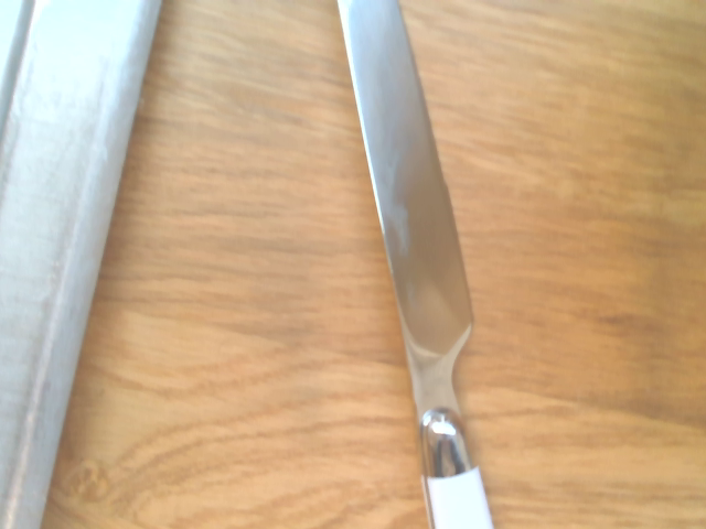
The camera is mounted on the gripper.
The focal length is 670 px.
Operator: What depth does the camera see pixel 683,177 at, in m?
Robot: Approximately 0.160 meters.
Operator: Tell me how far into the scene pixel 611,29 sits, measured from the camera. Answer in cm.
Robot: Approximately 15.8 centimeters.
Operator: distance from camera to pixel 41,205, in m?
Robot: Approximately 0.142 meters.
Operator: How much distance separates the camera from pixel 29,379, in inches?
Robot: Approximately 5.6 inches.
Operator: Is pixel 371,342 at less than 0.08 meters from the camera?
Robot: No.
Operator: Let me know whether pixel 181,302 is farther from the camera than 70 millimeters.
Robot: Yes.
